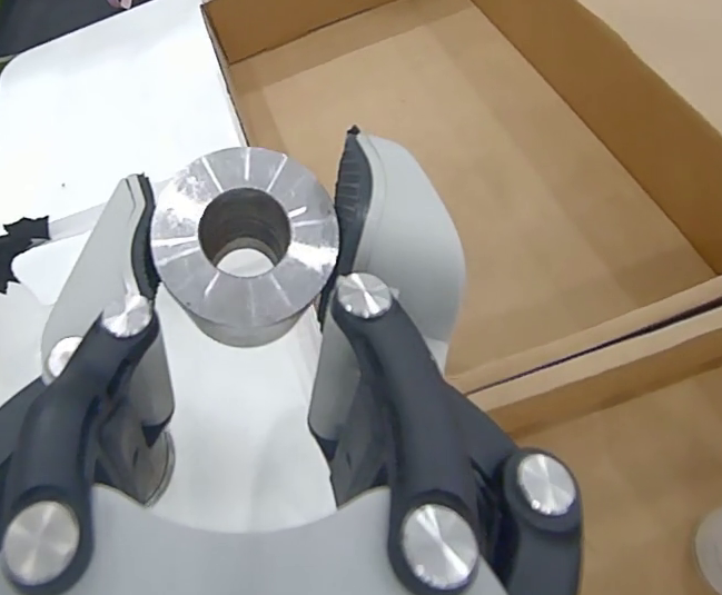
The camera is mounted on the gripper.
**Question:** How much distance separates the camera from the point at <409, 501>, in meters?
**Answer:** 0.070 meters

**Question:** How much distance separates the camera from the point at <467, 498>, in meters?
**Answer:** 0.072 meters

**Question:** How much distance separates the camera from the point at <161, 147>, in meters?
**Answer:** 0.388 meters

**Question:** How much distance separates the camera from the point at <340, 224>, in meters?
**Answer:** 0.113 meters

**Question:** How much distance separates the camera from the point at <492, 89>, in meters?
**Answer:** 0.367 meters

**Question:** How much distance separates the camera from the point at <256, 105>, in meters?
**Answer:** 0.387 meters

